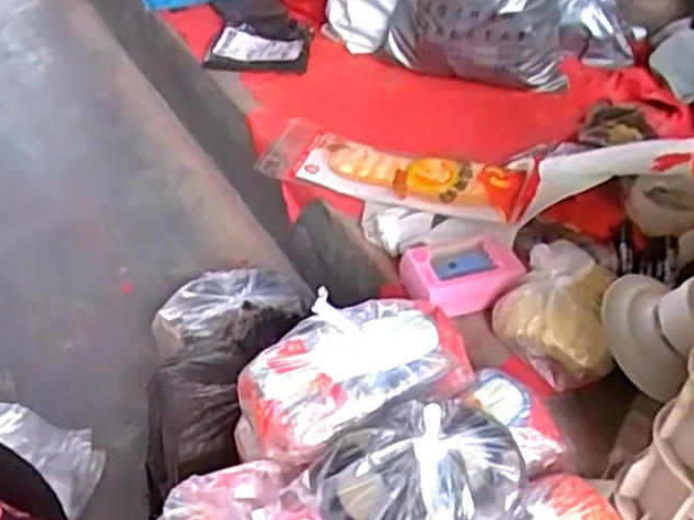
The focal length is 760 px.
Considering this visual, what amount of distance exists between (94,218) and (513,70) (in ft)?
2.19

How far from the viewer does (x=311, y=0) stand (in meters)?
1.19

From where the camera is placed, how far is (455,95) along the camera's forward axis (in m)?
1.06

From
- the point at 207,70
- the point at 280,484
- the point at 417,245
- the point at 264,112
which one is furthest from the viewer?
the point at 207,70

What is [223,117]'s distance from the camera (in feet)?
3.70

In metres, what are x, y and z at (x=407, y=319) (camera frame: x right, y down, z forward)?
(0.052, 0.052, 0.666)

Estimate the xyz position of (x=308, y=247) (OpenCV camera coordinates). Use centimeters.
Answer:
(-5.0, -1.6, 98.7)

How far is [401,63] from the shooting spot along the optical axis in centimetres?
109.0

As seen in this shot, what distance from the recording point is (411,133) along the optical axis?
1.07 metres

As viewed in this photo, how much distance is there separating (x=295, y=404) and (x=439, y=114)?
0.59m

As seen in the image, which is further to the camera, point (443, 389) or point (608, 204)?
point (608, 204)

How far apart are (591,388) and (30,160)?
983 mm

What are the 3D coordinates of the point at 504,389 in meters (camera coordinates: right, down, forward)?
(0.134, 0.110, 0.657)

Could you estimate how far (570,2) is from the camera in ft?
3.60

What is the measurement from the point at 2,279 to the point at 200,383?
44.7 centimetres

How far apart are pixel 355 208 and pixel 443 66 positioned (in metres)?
0.28

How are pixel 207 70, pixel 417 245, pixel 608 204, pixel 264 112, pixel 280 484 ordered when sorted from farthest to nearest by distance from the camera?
1. pixel 207 70
2. pixel 264 112
3. pixel 608 204
4. pixel 417 245
5. pixel 280 484

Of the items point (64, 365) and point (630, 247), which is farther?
point (64, 365)

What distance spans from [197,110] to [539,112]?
50.7 cm

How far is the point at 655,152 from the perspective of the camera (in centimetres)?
90.5

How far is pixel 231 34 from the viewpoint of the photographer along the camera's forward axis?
3.704ft

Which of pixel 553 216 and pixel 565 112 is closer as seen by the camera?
pixel 553 216

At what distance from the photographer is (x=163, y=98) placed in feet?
4.27
